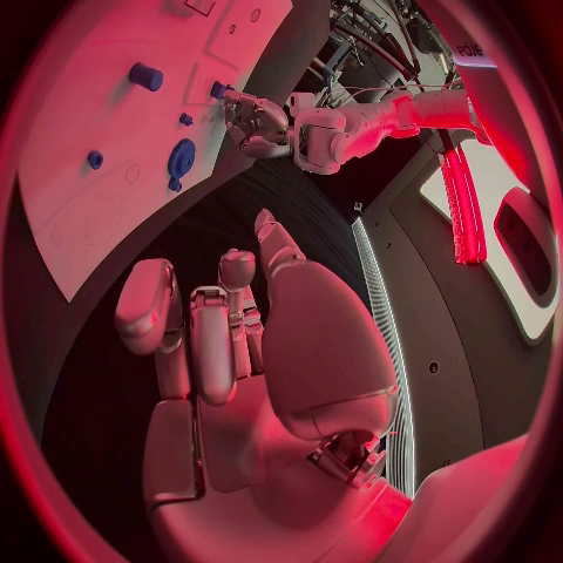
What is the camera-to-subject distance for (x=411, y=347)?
1032 millimetres

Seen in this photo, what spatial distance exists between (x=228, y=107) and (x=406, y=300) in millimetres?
1773

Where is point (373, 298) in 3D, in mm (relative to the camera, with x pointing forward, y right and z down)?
(1650, 1132, 161)

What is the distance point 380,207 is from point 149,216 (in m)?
2.920

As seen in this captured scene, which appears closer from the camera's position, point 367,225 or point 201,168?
point 201,168

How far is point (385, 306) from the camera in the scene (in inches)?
57.44

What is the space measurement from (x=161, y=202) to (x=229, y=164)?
30.8cm

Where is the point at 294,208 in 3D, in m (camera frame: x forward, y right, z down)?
(1.571, 0.188, -0.608)

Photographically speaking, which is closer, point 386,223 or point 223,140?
point 223,140

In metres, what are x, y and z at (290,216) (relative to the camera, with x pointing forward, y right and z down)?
(1.415, 0.125, -0.481)

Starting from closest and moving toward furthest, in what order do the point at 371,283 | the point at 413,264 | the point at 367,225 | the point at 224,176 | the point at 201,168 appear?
the point at 201,168 → the point at 224,176 → the point at 413,264 → the point at 371,283 → the point at 367,225

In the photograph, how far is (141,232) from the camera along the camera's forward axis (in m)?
0.230

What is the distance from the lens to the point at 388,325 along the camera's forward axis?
132.8cm

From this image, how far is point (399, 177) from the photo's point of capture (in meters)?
2.024

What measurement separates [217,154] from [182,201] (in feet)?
0.431

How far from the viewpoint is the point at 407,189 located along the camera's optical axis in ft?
5.783

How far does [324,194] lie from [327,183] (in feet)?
0.533

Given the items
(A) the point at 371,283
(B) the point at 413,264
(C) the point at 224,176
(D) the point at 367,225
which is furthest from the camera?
(D) the point at 367,225

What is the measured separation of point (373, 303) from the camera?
161.8 centimetres

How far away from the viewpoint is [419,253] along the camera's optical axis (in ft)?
4.262

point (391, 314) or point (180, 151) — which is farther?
point (391, 314)

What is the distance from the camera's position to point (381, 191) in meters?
2.318

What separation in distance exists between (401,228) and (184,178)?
7.611ft
